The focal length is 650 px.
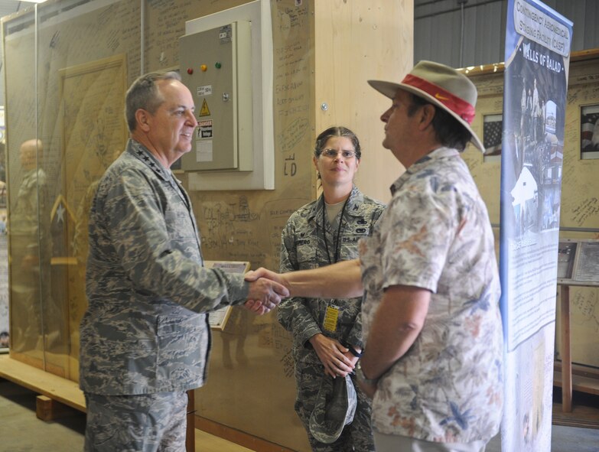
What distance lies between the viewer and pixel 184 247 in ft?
7.15

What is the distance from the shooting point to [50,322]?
544 centimetres

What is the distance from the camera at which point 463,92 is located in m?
1.76

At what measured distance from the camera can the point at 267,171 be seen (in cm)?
366

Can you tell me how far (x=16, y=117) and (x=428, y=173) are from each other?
514 cm

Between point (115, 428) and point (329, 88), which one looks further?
point (329, 88)

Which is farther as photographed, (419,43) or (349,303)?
(419,43)

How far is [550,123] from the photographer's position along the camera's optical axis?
324 cm

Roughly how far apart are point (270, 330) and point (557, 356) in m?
2.95

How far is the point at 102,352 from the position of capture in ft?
6.85

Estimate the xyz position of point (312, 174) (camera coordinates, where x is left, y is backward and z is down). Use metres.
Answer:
(-0.07, -3.45, -0.27)

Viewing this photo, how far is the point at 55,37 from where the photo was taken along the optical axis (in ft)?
17.6

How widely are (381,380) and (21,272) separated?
486 cm

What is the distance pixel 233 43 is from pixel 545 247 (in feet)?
6.61

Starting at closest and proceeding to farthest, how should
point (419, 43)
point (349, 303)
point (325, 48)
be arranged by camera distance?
point (349, 303)
point (325, 48)
point (419, 43)

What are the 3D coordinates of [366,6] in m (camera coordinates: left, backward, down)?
(-0.37, -3.64, -1.24)

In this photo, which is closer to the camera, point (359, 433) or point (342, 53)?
point (359, 433)

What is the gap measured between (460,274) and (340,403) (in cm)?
133

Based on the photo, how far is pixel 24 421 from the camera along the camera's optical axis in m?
4.80

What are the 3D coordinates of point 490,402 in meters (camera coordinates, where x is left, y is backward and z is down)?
(-0.50, -1.68, 0.46)

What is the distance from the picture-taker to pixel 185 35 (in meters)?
3.97

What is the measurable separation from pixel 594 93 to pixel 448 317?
429 centimetres

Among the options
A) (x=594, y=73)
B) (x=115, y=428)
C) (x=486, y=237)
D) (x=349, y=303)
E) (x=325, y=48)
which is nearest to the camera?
(x=486, y=237)
